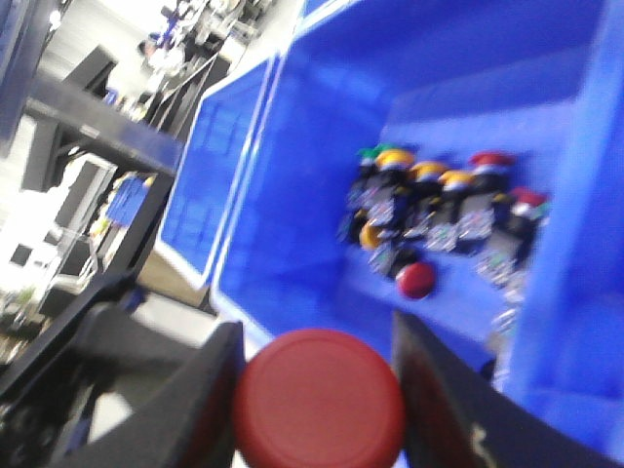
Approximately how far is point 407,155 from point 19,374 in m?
0.412

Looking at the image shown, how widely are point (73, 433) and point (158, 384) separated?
0.032 metres

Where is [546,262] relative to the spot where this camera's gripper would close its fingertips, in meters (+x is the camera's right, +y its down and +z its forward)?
(0.095, -0.016, 0.082)

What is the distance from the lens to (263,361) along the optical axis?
103mm

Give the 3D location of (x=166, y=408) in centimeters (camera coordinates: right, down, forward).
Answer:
(-2.3, 3.0, 7.7)

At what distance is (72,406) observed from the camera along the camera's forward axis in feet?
0.556

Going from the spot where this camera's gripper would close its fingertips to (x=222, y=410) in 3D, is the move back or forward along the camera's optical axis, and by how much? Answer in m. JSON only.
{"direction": "back", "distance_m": 0.025}

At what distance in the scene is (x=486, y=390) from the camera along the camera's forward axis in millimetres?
80

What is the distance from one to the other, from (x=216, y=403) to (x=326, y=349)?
0.093 ft

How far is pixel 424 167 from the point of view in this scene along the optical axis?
0.496 meters

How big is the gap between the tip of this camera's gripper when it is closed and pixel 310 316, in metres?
0.463

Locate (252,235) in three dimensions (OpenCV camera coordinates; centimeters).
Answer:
(-6.8, 1.5, 57.1)

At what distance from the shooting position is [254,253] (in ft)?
1.884

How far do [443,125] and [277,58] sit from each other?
0.751ft

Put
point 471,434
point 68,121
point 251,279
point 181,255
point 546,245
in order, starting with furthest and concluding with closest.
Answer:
point 68,121, point 181,255, point 251,279, point 546,245, point 471,434

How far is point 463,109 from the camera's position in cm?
51.0

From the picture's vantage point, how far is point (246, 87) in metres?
0.793

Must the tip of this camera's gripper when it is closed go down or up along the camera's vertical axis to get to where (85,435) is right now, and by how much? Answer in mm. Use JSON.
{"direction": "down", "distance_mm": 41}

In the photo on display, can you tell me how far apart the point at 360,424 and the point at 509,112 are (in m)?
0.426

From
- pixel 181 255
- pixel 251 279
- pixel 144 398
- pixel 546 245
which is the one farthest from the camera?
pixel 181 255

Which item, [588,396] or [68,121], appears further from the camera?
[68,121]

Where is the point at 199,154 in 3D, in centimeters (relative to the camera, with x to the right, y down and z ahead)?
(-22.6, -14.1, 98.9)

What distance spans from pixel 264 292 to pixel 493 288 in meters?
0.272

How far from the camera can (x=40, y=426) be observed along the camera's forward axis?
158mm

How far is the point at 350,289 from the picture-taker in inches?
23.42

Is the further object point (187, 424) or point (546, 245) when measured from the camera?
point (546, 245)

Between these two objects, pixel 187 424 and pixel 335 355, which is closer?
pixel 187 424
